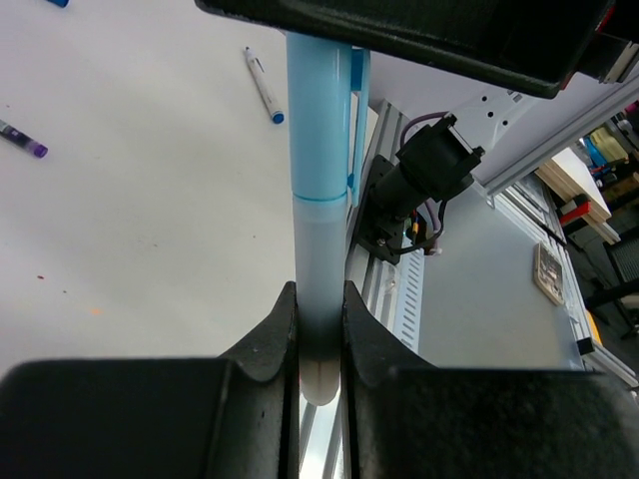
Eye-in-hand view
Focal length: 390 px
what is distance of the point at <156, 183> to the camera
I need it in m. I'd estimate 0.355 m.
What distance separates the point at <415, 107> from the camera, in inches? 30.3 in.
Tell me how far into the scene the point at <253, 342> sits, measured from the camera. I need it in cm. I'd say 8.9 cm.
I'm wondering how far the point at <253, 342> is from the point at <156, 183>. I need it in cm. approx 30.9 cm
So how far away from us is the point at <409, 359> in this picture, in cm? About 8.0 cm from the camera.
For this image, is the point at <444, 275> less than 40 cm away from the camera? No.
